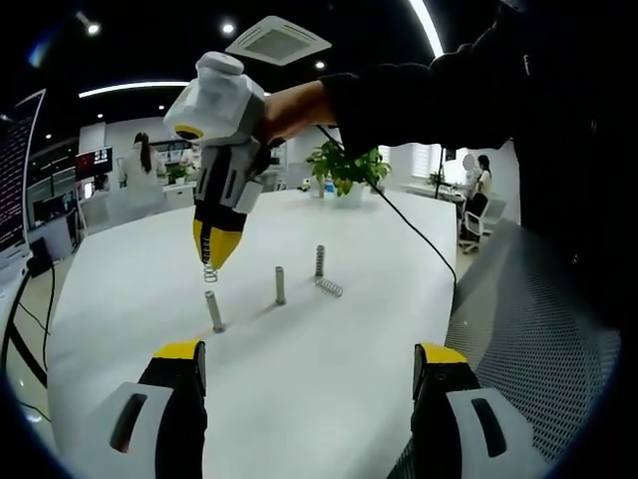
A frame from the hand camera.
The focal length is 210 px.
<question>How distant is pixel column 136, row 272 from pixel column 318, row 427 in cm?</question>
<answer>Close to 45.9 centimeters.</answer>
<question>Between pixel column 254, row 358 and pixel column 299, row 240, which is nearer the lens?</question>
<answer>Pixel column 254, row 358, I think.</answer>
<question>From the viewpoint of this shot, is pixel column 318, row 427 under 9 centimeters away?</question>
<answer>no</answer>
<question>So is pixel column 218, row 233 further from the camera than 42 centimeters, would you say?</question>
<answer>no</answer>
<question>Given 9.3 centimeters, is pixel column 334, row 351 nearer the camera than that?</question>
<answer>no</answer>
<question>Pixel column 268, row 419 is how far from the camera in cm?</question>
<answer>It's 13.8 centimeters away.</answer>
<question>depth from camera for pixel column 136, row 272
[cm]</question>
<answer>Roughly 34.1 centimeters from the viewpoint.</answer>
